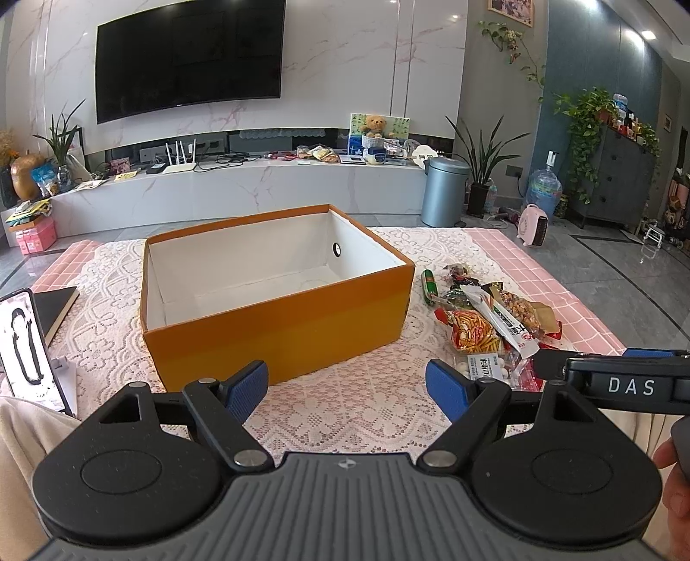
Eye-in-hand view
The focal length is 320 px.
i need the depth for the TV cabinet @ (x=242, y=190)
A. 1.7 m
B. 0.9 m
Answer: A. 1.7 m
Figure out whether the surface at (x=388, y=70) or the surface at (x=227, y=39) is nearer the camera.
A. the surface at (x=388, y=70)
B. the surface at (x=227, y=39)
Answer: B. the surface at (x=227, y=39)
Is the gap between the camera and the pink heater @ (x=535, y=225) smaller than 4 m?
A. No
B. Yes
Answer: B. Yes
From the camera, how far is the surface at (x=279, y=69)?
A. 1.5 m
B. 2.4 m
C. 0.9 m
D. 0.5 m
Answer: A. 1.5 m
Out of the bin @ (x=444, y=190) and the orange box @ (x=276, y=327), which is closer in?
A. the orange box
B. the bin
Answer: A. the orange box
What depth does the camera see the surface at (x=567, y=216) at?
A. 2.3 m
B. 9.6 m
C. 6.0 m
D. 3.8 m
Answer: A. 2.3 m
